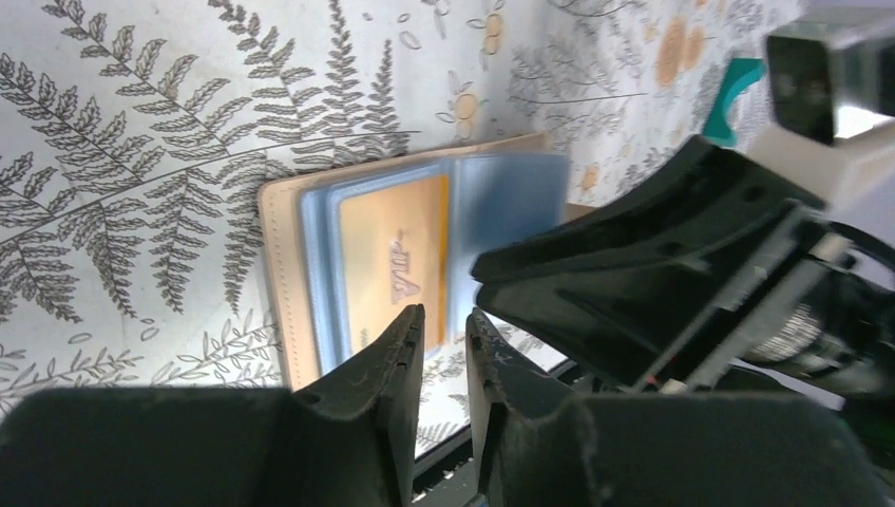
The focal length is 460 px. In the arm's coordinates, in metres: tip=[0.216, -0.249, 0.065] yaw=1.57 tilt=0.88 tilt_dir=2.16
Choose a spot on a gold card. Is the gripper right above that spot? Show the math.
Gold card: at (393, 219)
Going straight down, the gripper lands at: (361, 271)
Gap right in the image ≈ 0.017 m
Gap up in the image ≈ 0.017 m
Image right, in the arm's axes = (cos(yaw), sin(yaw)) = (cos(1.57), sin(1.57)) = (0.001, 1.000)
Image up, in the arm's axes = (-sin(yaw), cos(yaw)) = (-1.000, 0.001)
Move = gap right · image right + gap up · image up = 0.017 · (0.001, 1.000) + 0.017 · (-1.000, 0.001) = (-0.017, 0.017) m
Goal = tip + move = (0.216, -0.249) + (-0.017, 0.017) = (0.199, -0.232) m
Distance to move = √((-0.017)² + 0.017²) = 0.024 m
Lined up (within 0.02 m)? 0.024 ≥ 0.02, so no
